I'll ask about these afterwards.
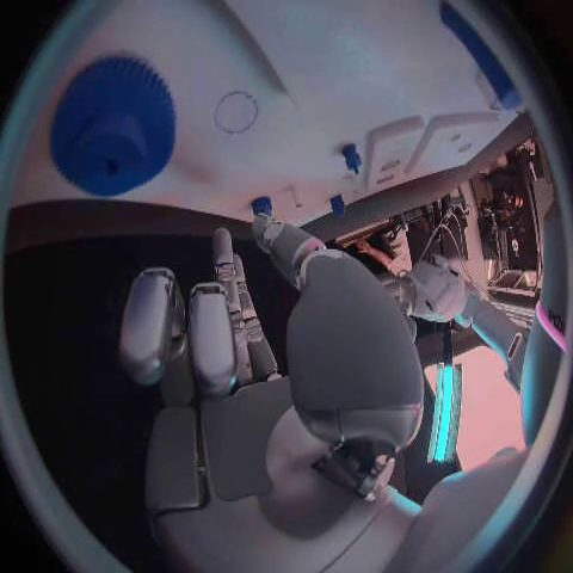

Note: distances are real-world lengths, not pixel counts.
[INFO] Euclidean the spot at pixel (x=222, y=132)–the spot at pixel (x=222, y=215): 10.6 cm
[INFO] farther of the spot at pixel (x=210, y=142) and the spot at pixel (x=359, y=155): the spot at pixel (x=359, y=155)
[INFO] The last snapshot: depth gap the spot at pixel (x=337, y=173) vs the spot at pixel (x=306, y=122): 7.7 cm
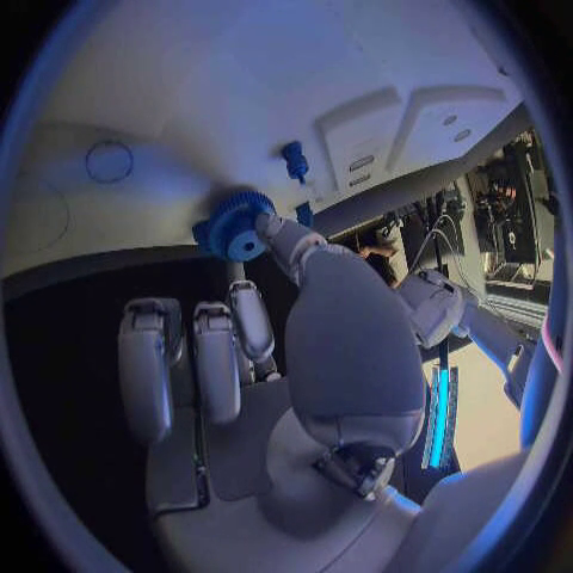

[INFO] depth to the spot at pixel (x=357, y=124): 7.2 cm
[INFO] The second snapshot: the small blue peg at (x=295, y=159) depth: 9.2 cm
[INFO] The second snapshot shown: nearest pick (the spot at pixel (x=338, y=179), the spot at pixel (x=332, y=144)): the spot at pixel (x=332, y=144)
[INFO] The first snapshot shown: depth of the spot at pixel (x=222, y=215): 17.4 cm
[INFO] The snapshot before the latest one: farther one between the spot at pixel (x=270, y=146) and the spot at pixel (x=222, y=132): the spot at pixel (x=270, y=146)
